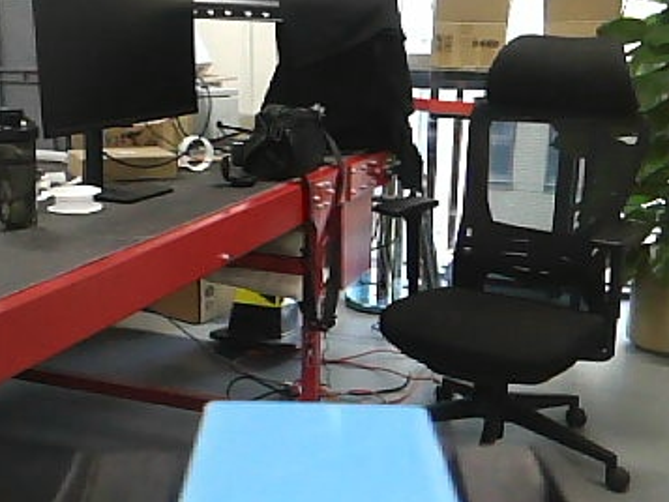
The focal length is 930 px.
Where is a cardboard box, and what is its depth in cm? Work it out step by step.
Position in the image: (471, 6)
Opposite edges: (433, 22), (506, 26)
Span in the image = sqrt((506 - 433)^2 + (26 - 22)^2) = 73 px
True span: about 24.3 cm
Distance from the camera = focal length * true span / span in the image = 930 * 24.3 / 73 = 309.6 cm
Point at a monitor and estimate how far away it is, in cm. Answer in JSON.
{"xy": [113, 25], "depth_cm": 184.8}
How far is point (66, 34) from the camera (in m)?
1.724
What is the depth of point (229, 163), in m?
2.136
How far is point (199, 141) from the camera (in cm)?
227.7
